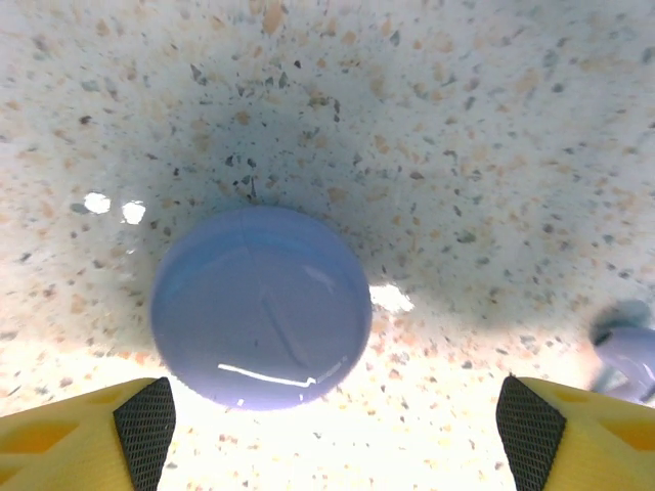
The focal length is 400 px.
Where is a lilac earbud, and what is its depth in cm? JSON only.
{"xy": [628, 353], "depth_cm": 10.4}
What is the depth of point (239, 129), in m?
0.085
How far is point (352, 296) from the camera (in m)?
0.087
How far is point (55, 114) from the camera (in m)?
0.082
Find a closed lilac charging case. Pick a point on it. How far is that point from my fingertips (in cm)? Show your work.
Where the fingertips would meet: pixel (334, 398), depth: about 9.3 cm
Closed lilac charging case: pixel (261, 308), depth: about 8.4 cm
Forward = object depth - fingertip depth = 8.4 - 9.3 = -0.9 cm
Right of the fingertips: about -1.5 cm
Down from the fingertips: about -2.2 cm
Distance = sqrt(forward^2 + right^2 + down^2) = sqrt((-0.9)^2 + (-1.5)^2 + (-2.2)^2) = 2.8 cm
